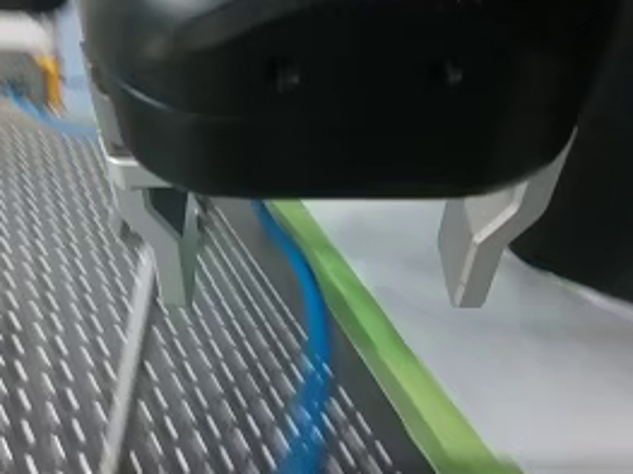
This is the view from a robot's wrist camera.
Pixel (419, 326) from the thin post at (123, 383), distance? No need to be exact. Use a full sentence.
distance from pixel (419, 326) to the thin post at (123, 383) is roughly 11in
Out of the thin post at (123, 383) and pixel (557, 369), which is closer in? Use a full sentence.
When the thin post at (123, 383) and pixel (557, 369) are compared by distance to the camera, the closer is the thin post at (123, 383).
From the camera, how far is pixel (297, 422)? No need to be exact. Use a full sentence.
The range from the camera to pixel (297, 422) is 14in.
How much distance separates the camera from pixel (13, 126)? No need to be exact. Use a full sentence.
The scene depth at pixel (13, 126) is 24in.
